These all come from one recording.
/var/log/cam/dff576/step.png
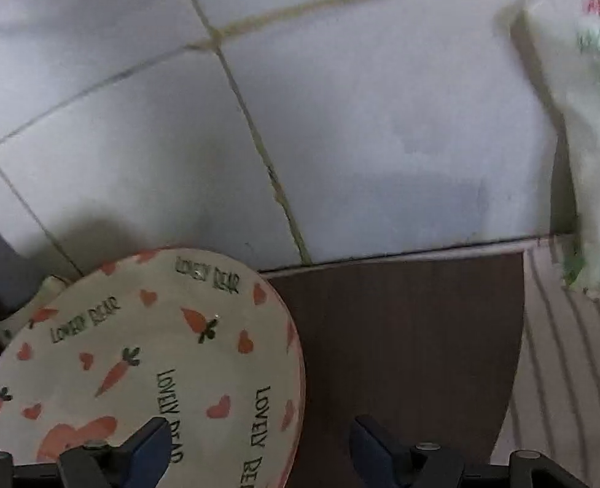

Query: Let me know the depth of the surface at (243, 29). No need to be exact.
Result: about 17 cm
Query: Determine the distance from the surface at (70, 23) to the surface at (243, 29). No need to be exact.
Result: about 8 cm
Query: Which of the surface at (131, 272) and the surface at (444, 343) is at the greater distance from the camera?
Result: the surface at (131, 272)
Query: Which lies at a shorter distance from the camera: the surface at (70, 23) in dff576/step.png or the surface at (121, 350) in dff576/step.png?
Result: the surface at (70, 23) in dff576/step.png
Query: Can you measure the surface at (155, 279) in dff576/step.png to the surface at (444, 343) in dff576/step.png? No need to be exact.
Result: about 15 cm
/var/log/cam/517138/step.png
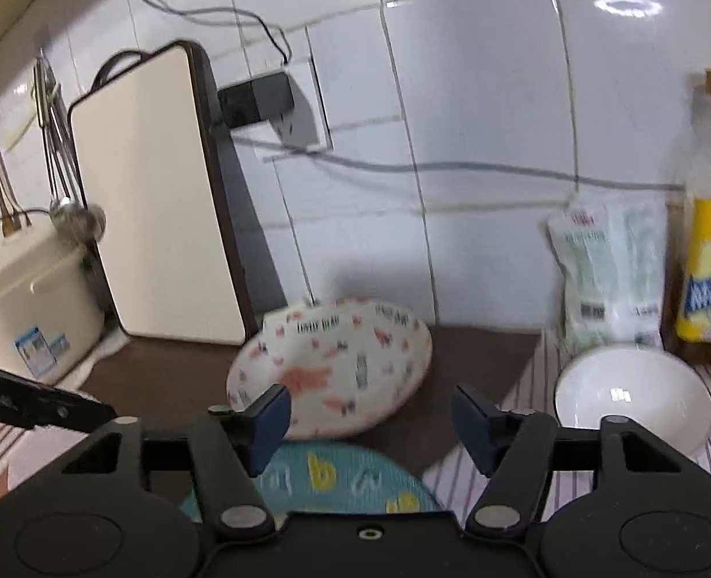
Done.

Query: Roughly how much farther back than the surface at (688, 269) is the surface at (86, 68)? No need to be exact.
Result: about 17 cm
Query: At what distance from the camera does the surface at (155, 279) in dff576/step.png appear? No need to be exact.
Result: about 24 cm
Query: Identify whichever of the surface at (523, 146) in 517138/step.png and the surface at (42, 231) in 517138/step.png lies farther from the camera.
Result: the surface at (42, 231) in 517138/step.png
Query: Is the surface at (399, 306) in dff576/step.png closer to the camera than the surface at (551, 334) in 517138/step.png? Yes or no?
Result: yes
